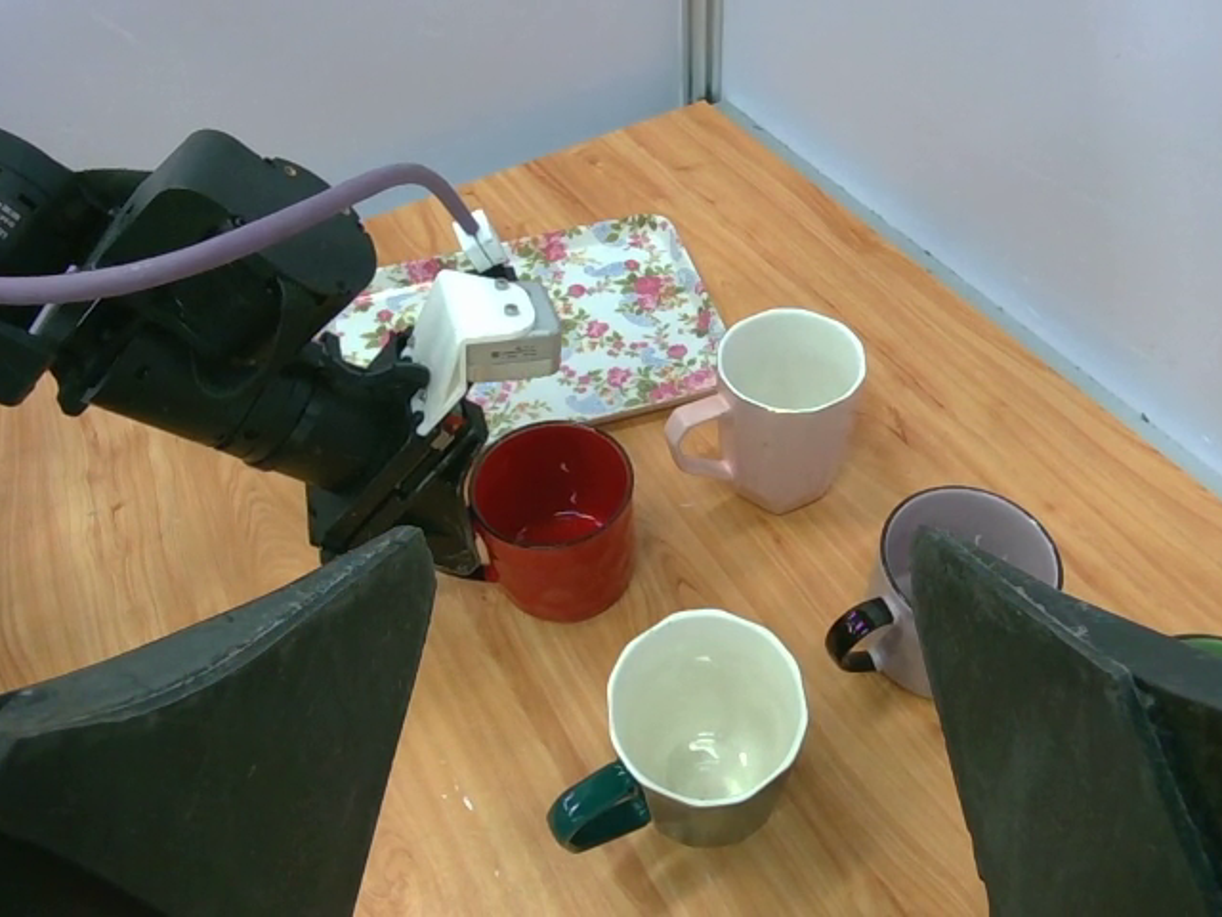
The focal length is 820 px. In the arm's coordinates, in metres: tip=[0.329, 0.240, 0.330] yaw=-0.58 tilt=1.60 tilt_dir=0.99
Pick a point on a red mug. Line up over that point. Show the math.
Red mug: at (550, 482)
Where the gripper would land: below the image
Gap right in the image ≈ -0.068 m
Gap up in the image ≈ 0.226 m
Image right, in the arm's axes = (cos(yaw), sin(yaw)) = (cos(-0.58), sin(-0.58)) = (0.836, -0.548)
Image up, in the arm's axes = (-sin(yaw), cos(yaw)) = (0.548, 0.836)
Move = gap right × image right + gap up × image up = -0.068 × (0.836, -0.548) + 0.226 × (0.548, 0.836) = (0.067, 0.226) m
New position = tip + move = (0.329, 0.240) + (0.067, 0.226) = (0.396, 0.466) m
Distance to move = √(0.067² + 0.226²) = 0.236 m
Lined up to begin with (within 0.02 m)? 0.236 ≥ 0.02, so no
